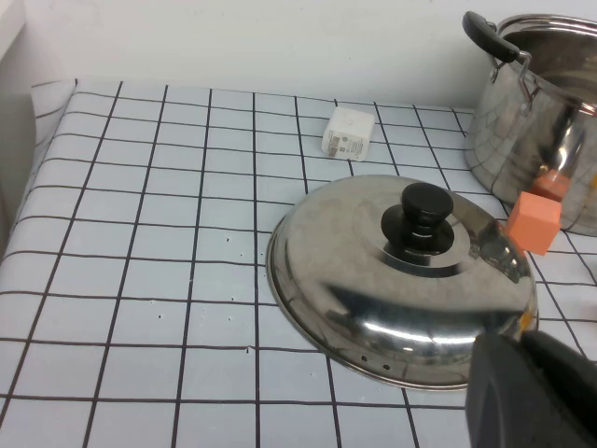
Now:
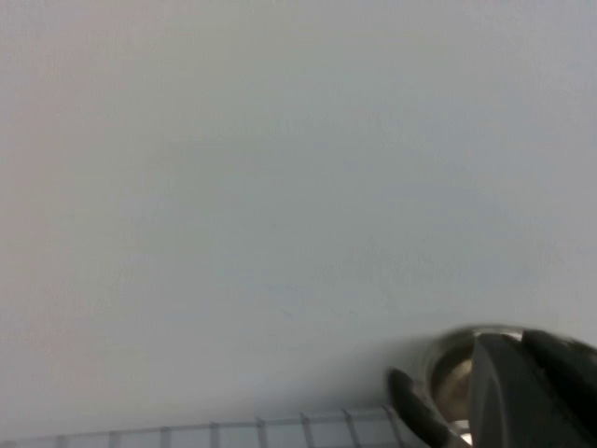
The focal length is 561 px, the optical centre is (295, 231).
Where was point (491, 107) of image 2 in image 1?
out of view
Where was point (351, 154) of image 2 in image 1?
out of view
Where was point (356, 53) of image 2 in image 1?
out of view
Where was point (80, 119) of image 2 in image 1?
out of view
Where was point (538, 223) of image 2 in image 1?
out of view
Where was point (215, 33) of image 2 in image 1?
out of view
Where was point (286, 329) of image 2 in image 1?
out of view
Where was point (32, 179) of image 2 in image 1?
out of view
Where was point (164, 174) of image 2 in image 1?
out of view
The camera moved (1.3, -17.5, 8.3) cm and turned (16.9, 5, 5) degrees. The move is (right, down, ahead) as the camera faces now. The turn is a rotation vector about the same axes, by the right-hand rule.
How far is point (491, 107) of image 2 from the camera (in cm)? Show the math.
Same point in image 1: out of view, so can't triangulate
Estimated depth: about 49.3 cm
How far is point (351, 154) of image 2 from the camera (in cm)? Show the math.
Same point in image 1: out of view, so can't triangulate
Estimated depth: about 49.3 cm
